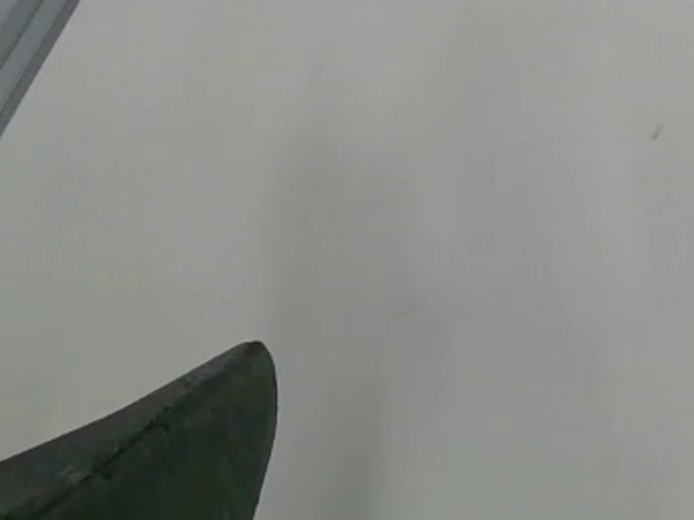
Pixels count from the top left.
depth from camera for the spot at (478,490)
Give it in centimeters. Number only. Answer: 24.2
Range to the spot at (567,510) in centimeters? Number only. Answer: 23.4
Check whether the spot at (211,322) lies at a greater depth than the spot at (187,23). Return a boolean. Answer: False
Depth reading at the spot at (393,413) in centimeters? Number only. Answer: 26.1
